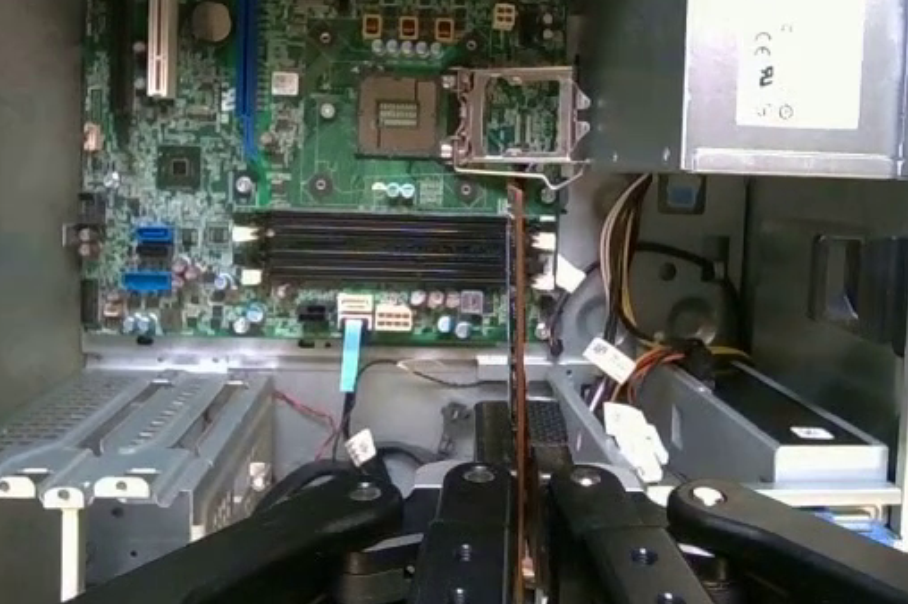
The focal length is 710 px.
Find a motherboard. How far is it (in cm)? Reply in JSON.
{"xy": [324, 70], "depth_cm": 36.2}
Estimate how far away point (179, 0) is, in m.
0.353
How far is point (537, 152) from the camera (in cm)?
35.4
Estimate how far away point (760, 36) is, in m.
0.232
